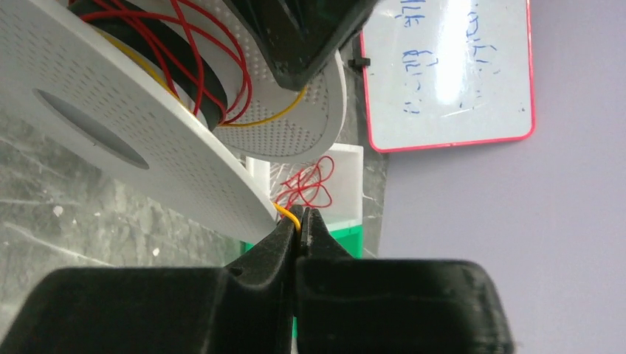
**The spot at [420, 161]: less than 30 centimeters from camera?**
no

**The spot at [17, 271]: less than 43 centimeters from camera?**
yes

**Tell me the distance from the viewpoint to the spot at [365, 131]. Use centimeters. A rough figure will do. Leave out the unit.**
65

